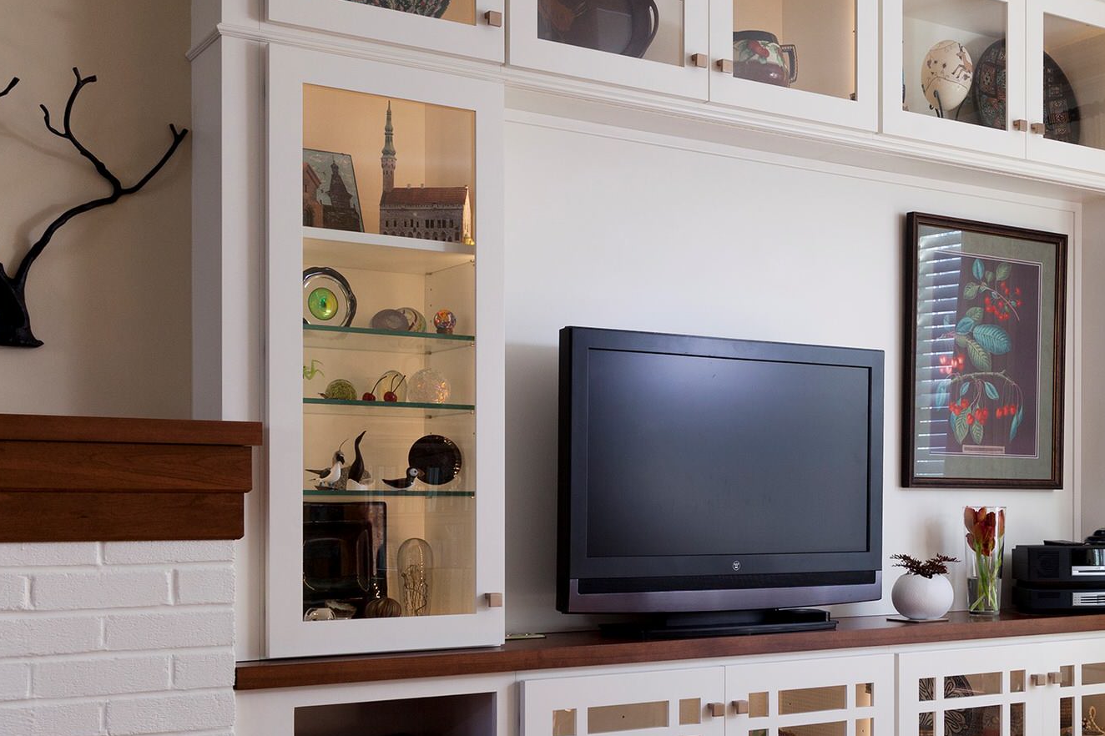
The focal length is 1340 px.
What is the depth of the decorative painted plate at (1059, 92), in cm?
343.4
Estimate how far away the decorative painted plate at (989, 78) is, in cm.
329.9
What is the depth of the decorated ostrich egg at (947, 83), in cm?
323.4
